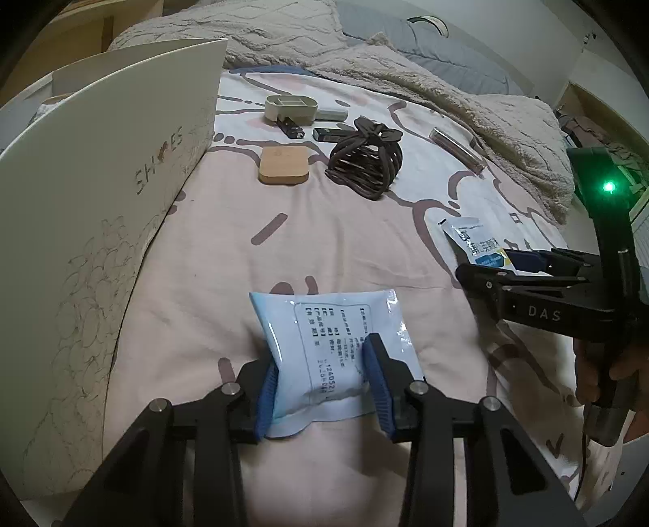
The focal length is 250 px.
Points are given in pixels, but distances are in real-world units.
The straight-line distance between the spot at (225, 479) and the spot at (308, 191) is 7 inches.
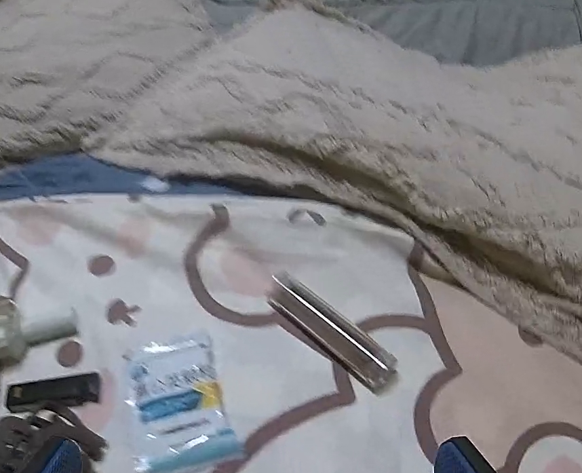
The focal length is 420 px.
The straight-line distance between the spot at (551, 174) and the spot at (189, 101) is 14 inches.
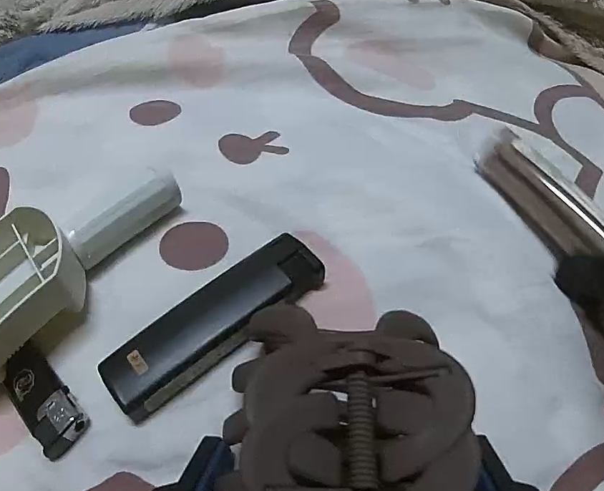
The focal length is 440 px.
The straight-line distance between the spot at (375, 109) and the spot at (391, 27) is 3 inches.
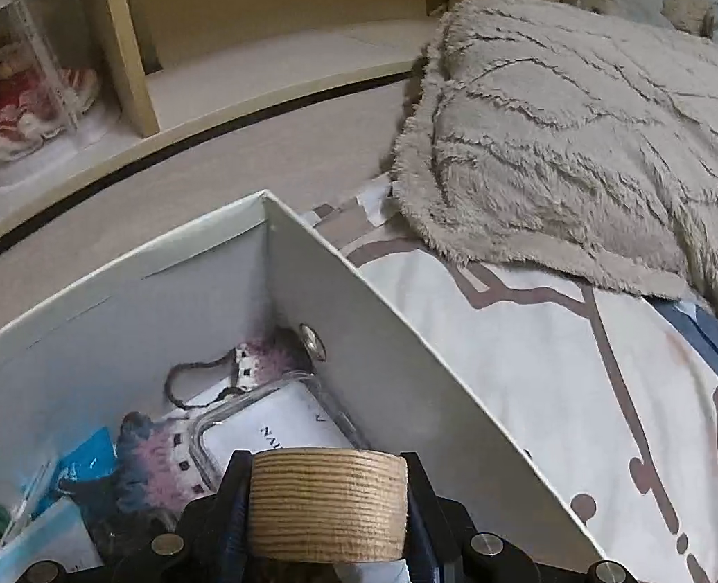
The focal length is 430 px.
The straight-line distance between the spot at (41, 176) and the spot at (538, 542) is 19 inches.
